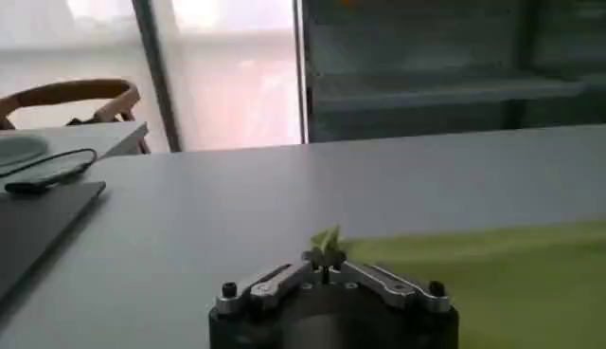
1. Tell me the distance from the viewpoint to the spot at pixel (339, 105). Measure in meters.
I'd say 1.003 m.
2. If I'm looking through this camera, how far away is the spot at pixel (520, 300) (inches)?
The spot at pixel (520, 300) sits about 7.8 in away.
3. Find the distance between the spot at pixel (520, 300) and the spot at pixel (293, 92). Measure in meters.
Somewhere around 1.479 m.
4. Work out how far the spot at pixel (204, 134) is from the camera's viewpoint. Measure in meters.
It's about 1.681 m away.
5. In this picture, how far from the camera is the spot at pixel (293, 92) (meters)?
It's about 1.573 m away.
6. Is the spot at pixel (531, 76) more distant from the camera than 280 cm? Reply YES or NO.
NO
